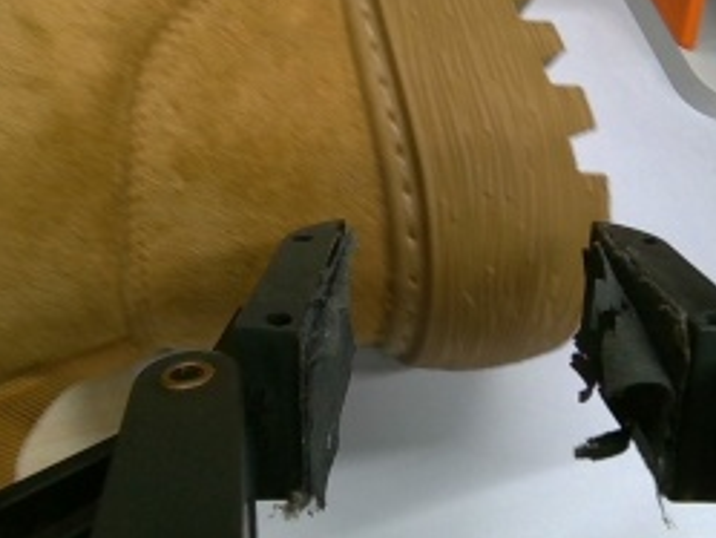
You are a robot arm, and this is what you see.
Q1. How far away from the viewer does the surface at [447, 269] sit in centimetres?
A1. 12.6

Q2. How far is it from the surface at [447, 269] over to the surface at [148, 349] in centimetres?
A2. 6.4

Q3. What's the z-distance of the surface at [358, 18] from the camera in centimetres?
A3. 13.2

Q4. Tell me the distance from the camera to the surface at [286, 338]. In centimetres, please.
A4. 7.4

Q5. Tell me how far it is between the surface at [705, 525] and the surface at [113, 326]. In centimetres, please.
A5. 17.4

Q6. Given the surface at [705, 525] and the surface at [113, 326], return the one farther from the camera.
A6. surface at [705, 525]

Q7. Would you say the surface at [27, 179] or the surface at [148, 349] is farther from the camera?
A7. surface at [148, 349]

Q8. How far is it from the surface at [286, 338] over to the surface at [358, 18] in centimetres?
A8. 8.5

